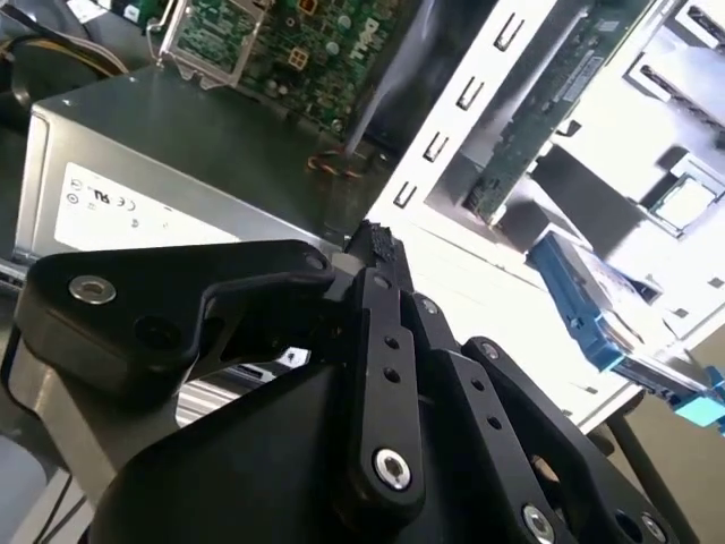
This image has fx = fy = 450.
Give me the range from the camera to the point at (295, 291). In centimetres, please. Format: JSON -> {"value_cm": 10.3}
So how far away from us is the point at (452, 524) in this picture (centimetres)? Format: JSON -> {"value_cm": 6.7}
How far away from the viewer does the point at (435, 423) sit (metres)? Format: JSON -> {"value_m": 0.087}
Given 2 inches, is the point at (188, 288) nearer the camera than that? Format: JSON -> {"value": false}
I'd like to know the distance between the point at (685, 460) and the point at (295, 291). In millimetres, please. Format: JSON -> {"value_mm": 2377}
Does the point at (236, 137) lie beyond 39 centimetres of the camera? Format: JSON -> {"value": false}
